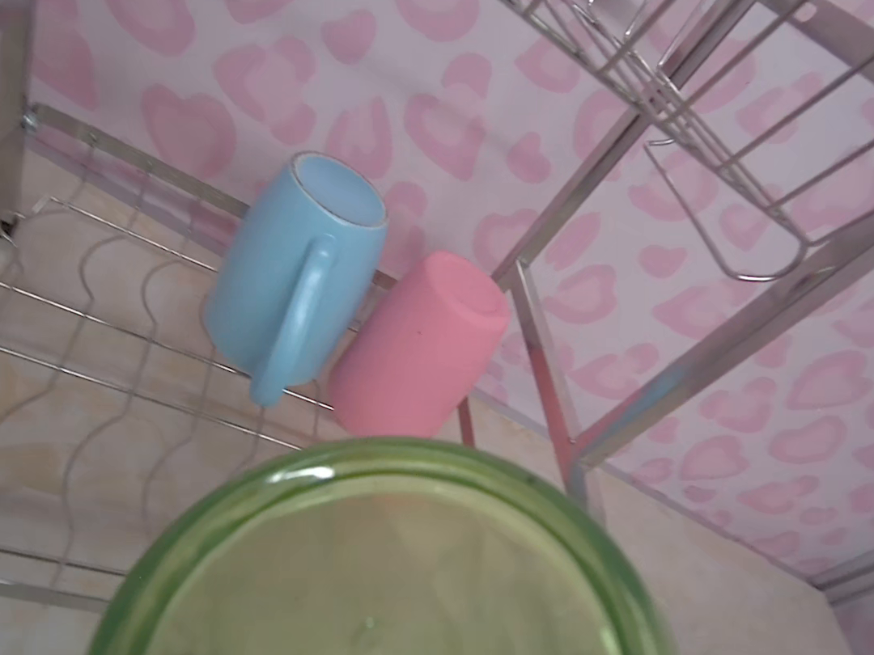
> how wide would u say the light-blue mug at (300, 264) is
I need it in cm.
around 7.2 centimeters
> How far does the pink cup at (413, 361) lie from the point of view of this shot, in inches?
around 11.9 inches
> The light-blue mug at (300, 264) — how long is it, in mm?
around 120 millimeters
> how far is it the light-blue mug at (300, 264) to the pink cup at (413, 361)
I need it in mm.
around 79 millimeters
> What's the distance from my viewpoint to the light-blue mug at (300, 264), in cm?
around 27.3 centimeters
